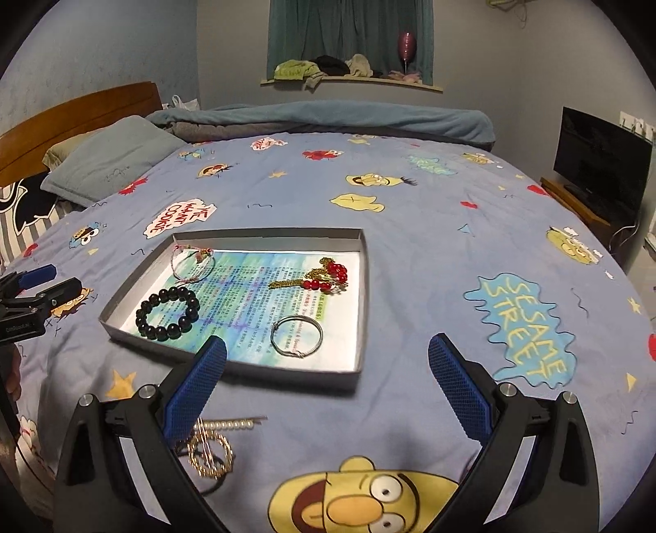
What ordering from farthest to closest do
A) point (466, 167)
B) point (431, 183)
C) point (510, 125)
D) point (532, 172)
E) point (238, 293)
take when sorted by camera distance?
point (510, 125), point (532, 172), point (466, 167), point (431, 183), point (238, 293)

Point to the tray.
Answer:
(361, 287)

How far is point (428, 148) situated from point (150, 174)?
3.383ft

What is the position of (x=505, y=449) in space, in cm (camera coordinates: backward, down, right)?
(-3.8, 4.5, 4.5)

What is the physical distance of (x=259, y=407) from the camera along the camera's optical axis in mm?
169

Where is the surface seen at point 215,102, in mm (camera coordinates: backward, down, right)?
(-1891, -1613, -1065)

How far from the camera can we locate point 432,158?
69.8 centimetres

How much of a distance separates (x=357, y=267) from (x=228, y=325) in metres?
0.16

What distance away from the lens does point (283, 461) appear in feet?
0.46

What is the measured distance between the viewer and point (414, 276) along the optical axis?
283 millimetres

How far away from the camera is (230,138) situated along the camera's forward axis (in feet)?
3.40

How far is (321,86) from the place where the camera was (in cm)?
179.5

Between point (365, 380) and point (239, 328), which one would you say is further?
point (239, 328)

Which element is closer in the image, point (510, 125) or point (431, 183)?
point (431, 183)

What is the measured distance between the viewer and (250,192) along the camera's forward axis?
519mm

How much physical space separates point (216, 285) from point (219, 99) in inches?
96.55

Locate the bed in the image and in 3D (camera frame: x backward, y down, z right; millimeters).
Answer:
(410,230), at (-365, -58, 129)

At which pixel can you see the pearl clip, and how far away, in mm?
(234,423), 155 mm

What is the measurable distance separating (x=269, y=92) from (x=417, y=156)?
186.2 centimetres

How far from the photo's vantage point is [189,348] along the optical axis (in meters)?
0.22
